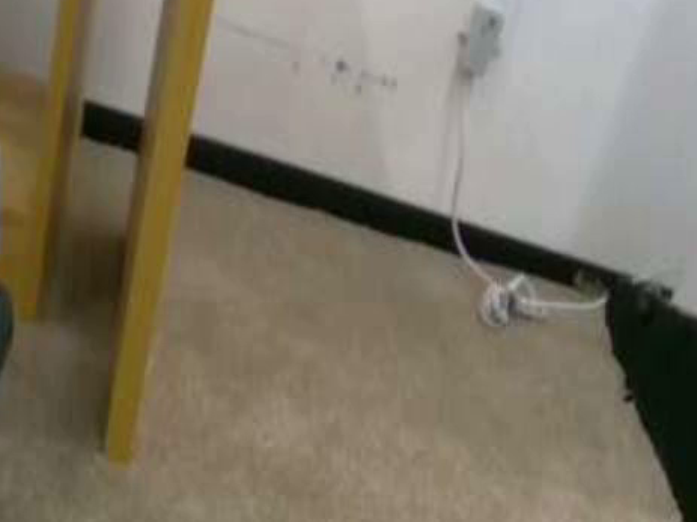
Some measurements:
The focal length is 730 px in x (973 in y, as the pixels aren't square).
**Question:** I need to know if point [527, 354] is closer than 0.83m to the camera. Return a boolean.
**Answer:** false

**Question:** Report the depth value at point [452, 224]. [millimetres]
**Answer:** 1301mm

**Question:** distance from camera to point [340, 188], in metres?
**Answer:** 1.228m

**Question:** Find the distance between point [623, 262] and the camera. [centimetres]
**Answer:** 144.4cm

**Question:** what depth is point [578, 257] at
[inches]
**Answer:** 55.3in

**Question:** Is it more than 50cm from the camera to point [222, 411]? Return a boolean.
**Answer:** true

